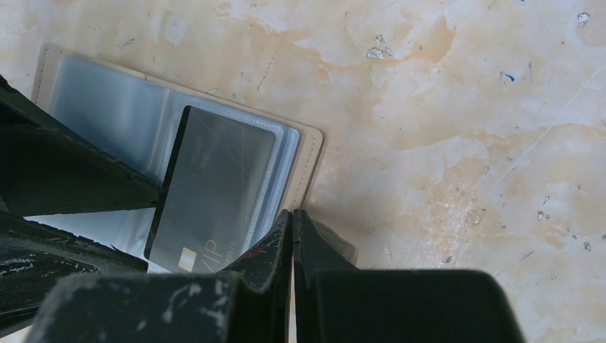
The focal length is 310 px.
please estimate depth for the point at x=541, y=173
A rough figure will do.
0.13 meters
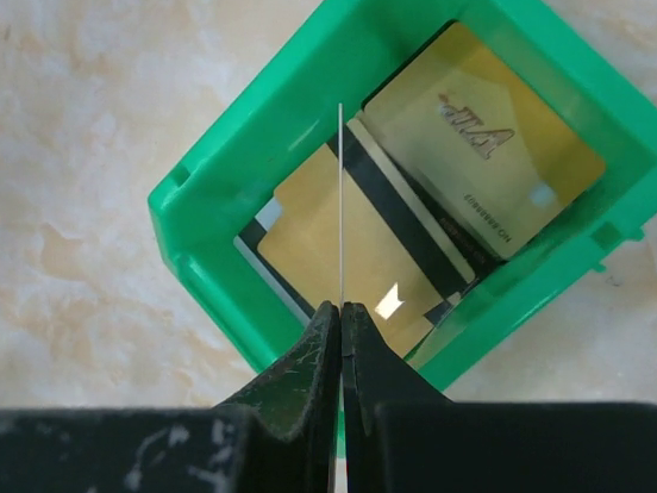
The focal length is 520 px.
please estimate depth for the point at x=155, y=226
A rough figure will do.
0.21 meters
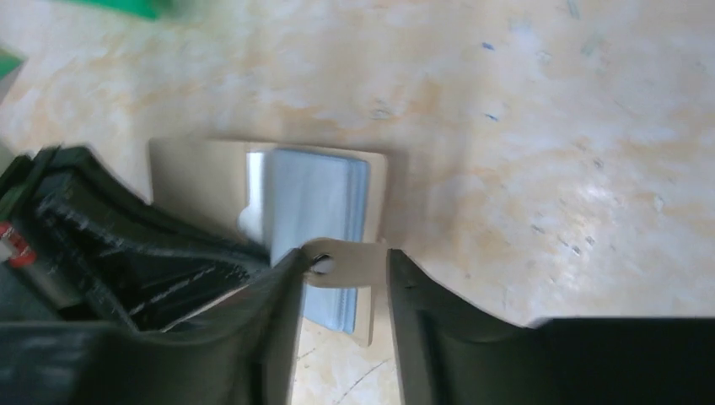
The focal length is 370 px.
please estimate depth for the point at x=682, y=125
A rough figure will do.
0.16 meters
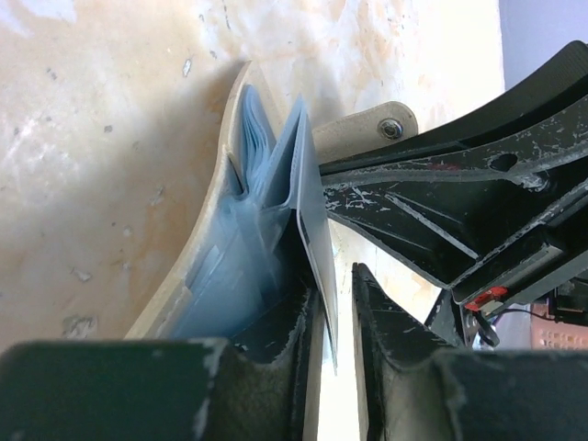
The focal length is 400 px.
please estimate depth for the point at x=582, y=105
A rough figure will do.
0.12 meters
